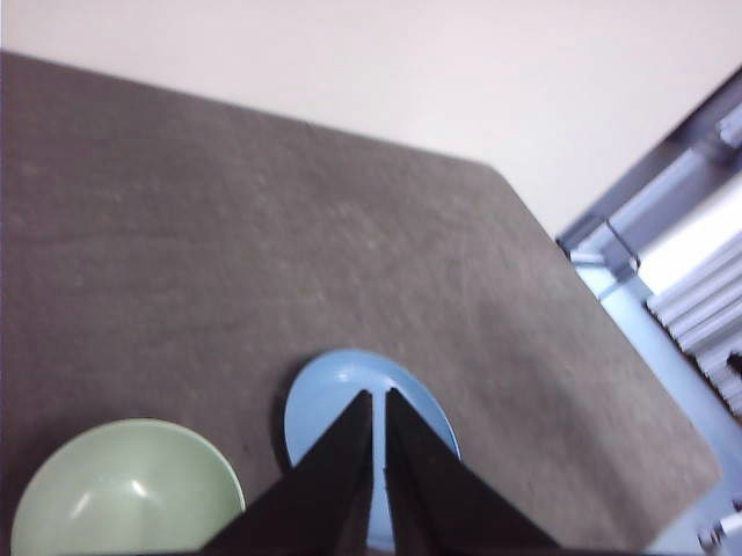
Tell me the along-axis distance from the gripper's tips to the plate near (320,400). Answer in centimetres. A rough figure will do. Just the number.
35
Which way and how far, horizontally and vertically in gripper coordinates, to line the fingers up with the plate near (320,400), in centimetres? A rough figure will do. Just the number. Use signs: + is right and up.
-6, -23
